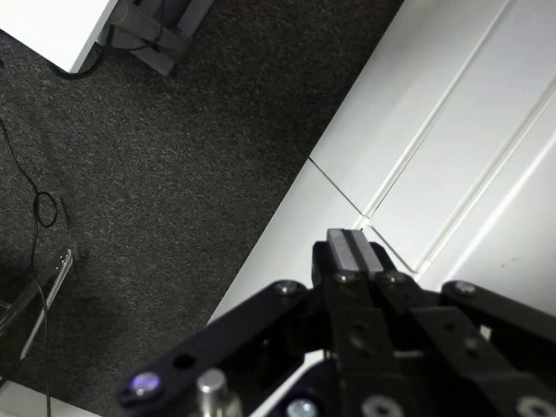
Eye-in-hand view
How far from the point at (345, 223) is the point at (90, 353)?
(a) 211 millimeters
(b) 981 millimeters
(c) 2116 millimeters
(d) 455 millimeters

(b)

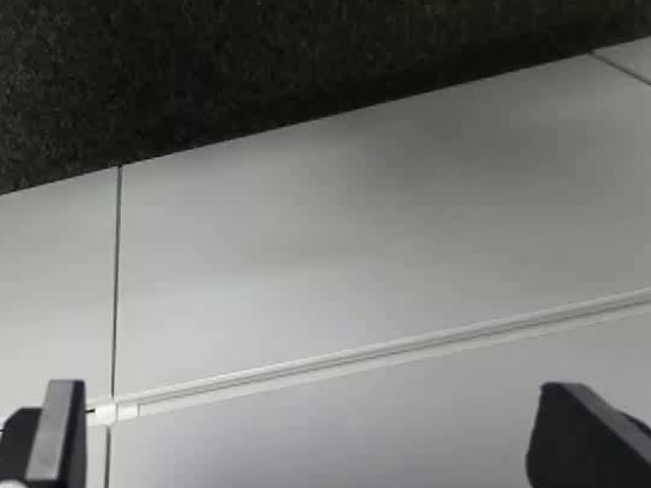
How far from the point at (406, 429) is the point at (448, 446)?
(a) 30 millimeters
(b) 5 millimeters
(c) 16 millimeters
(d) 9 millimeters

(a)

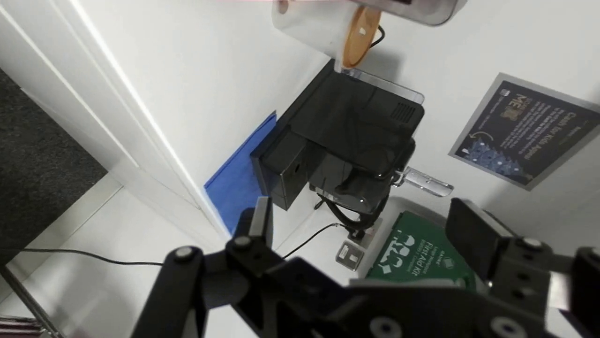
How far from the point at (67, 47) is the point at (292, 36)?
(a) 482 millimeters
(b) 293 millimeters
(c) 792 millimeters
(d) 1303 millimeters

(b)

